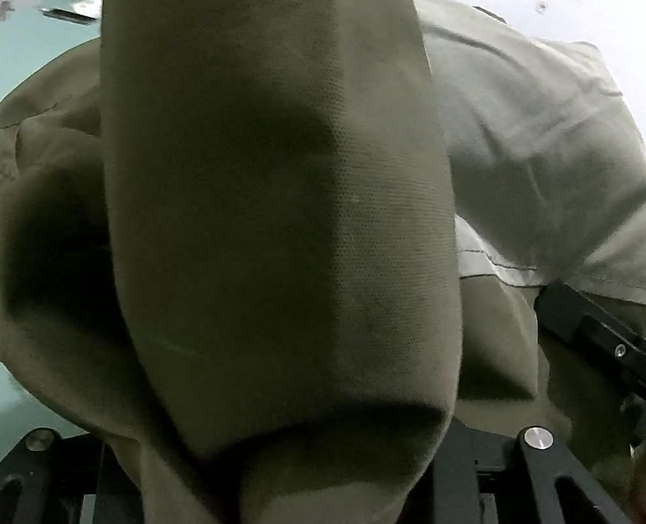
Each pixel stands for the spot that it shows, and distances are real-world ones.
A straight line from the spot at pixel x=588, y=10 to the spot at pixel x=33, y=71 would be 2657 millimeters long.
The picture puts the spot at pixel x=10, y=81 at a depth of 459 millimeters.
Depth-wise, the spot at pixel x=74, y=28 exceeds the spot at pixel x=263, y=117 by 701 millimeters.
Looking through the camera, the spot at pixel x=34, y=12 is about 749 millimeters away.
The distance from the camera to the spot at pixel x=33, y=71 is 508 millimeters.
